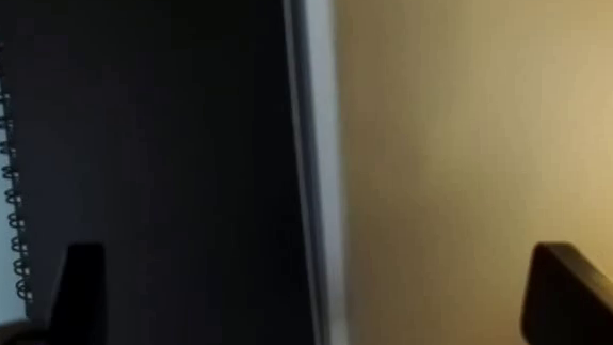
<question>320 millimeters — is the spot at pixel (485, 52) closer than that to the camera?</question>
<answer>Yes</answer>
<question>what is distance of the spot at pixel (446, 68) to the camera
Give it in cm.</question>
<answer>Roughly 21.5 centimeters from the viewpoint.</answer>
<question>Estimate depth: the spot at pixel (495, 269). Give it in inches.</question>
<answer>The camera is 9.3 inches from the spot at pixel (495, 269).</answer>
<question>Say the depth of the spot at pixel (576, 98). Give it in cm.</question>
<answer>About 26.2 centimeters.</answer>
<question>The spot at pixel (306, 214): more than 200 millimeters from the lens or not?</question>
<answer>No</answer>
